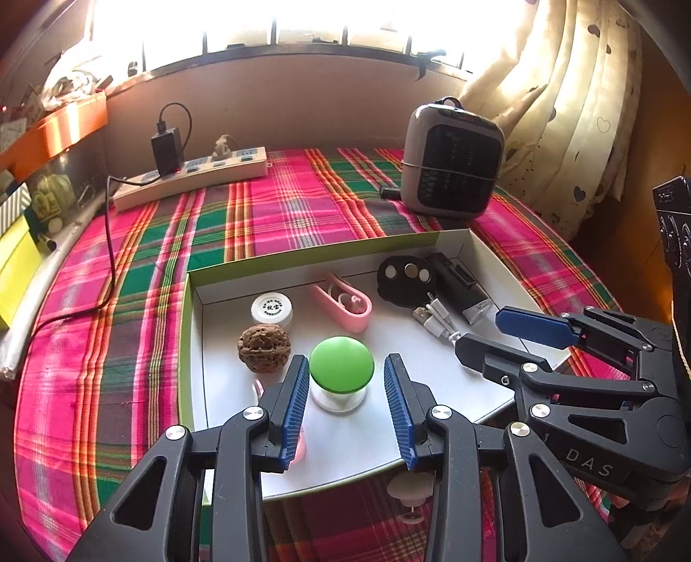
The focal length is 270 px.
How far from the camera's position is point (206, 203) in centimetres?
29.0

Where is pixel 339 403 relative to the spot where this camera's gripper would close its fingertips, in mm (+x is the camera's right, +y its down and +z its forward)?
(-3, 28, 12)

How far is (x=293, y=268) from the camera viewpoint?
189 mm

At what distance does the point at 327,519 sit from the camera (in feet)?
0.330

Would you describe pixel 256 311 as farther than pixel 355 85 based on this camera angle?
No

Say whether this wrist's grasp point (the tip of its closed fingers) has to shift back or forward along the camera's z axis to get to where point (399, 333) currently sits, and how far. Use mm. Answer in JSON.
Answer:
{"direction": "forward", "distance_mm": 52}

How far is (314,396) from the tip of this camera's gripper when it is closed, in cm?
3.4

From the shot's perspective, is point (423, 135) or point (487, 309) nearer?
point (487, 309)

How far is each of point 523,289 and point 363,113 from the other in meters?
0.478

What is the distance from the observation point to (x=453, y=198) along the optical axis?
10.74 inches

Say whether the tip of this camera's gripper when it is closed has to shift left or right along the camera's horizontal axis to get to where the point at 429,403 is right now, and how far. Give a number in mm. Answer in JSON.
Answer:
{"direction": "right", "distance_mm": 30}

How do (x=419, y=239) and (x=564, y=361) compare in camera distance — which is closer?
(x=564, y=361)

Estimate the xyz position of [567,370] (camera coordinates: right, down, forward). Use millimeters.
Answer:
(197, 68, 168)

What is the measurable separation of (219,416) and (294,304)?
95mm

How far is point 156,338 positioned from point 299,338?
112mm

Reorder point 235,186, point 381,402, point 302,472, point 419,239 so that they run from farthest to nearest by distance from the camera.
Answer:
1. point 235,186
2. point 419,239
3. point 381,402
4. point 302,472

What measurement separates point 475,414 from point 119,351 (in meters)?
0.260

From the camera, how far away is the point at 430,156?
24.1cm

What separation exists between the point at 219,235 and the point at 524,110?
0.600 m

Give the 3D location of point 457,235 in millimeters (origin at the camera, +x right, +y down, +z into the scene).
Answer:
(102, -53, 223)

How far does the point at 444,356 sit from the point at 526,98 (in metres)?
0.559

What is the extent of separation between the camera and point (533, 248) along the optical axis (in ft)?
0.944

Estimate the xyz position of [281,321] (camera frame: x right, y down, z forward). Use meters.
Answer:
(-0.039, 0.017, 0.159)

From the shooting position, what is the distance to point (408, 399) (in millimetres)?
86

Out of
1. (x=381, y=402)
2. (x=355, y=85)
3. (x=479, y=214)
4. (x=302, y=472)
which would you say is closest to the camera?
(x=302, y=472)

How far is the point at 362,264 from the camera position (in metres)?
0.209

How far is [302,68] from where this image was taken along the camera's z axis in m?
0.370
